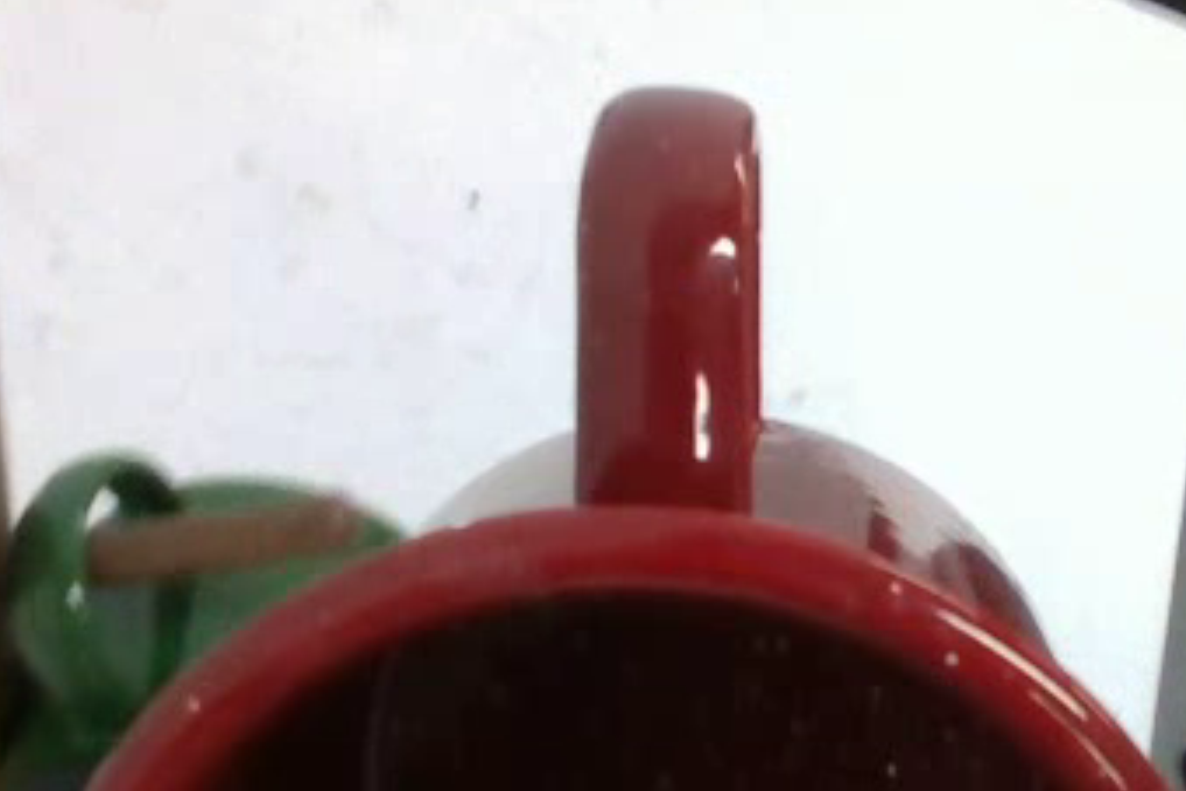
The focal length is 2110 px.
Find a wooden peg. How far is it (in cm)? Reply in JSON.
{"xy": [204, 544], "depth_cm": 33.3}
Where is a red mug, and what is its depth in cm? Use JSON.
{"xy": [694, 747], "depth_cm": 21.8}
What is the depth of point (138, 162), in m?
0.575
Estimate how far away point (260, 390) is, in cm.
54.8
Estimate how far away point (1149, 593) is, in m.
0.601
